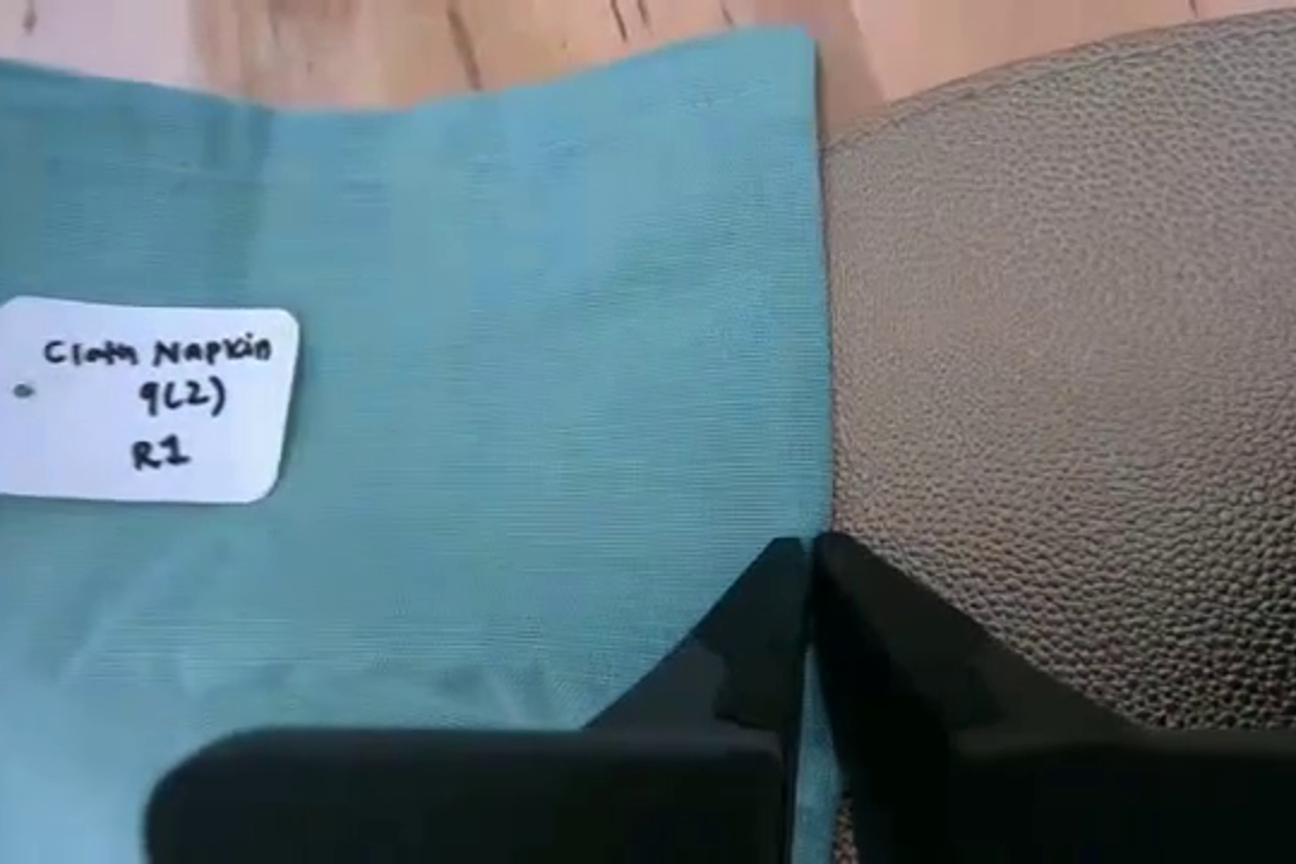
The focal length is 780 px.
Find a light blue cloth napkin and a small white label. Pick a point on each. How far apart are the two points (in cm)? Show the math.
Light blue cloth napkin: at (536, 248), depth ≈ 13.1 cm
Small white label: at (126, 394), depth ≈ 14.1 cm
Offset across the image ≈ 8.2 cm
Depth offset = 14.1 - 13.1 = 1.0 cm
Distance = √(offset across the image² + depth offset²) = √(8.2² + 1.0²) = 8.3 cm
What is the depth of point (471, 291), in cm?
13.3
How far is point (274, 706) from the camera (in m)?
0.12
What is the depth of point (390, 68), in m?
0.15
